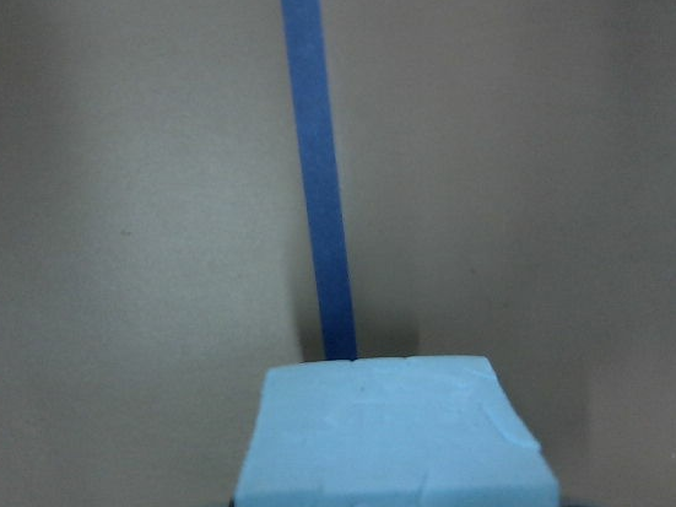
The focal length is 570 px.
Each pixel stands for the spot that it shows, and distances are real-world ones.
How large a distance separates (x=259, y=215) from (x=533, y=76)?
3.30 inches

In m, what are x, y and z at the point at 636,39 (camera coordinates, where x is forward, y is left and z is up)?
(0.147, -0.078, 0.056)

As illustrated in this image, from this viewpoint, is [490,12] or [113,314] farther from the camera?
[113,314]

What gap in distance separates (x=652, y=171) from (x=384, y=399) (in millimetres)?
97

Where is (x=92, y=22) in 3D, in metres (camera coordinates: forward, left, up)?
(0.152, 0.066, 0.062)

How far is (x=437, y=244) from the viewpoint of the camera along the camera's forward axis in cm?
16.4

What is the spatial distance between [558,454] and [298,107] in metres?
0.135

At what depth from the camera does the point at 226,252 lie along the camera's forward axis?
16.8cm

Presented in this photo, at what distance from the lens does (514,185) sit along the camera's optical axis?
0.158 m

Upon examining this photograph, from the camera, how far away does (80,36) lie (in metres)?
0.153

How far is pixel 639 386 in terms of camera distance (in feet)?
0.566

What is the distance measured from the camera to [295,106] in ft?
0.510

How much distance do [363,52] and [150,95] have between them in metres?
0.060

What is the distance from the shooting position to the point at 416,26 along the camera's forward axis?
0.148 metres

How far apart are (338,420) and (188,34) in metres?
0.107

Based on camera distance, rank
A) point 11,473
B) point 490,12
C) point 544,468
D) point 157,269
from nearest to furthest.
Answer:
point 544,468 → point 490,12 → point 157,269 → point 11,473

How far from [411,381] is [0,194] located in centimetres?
12.9

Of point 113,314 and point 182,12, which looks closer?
point 182,12

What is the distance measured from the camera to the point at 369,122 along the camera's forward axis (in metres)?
0.156

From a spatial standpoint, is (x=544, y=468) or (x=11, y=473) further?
(x=11, y=473)

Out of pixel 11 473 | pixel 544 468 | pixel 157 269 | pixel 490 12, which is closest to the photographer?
pixel 544 468

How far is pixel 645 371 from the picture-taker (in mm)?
171

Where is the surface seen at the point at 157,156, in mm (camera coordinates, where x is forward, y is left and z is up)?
(161, 51, 27)
